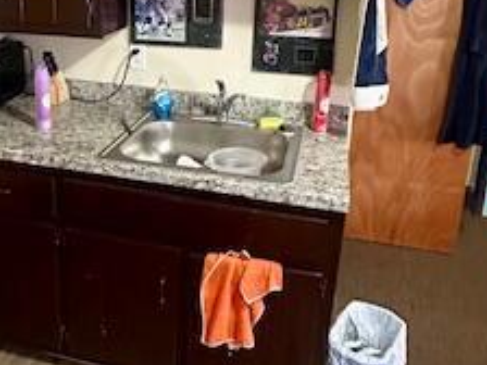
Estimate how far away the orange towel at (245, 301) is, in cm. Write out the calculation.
Edges: (240, 252), (240, 351)
Actual size ≈ 31.0 cm
Size in pixels = 351 - 252 = 99 px
Focal length ≈ 560 px
Depth = focal length * actual size / size in pixels = 560 * 31.0 / 99 = 175.4 cm
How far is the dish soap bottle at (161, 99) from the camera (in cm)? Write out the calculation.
Edges: (163, 82), (162, 121)
Actual size ≈ 15.7 cm
Size in pixels = sqrt((163 - 162)^2 + (121 - 82)^2) = 39 px
Depth = focal length * actual size / size in pixels = 560 * 15.7 / 39 = 225.4 cm
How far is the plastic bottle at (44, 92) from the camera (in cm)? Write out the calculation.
Edges: (41, 60), (43, 132)
Actual size ≈ 26.9 cm
Size in pixels = sqrt((43 - 41)^2 + (132 - 60)^2) = 72 px
Depth = focal length * actual size / size in pixels = 560 * 26.9 / 72 = 209.2 cm
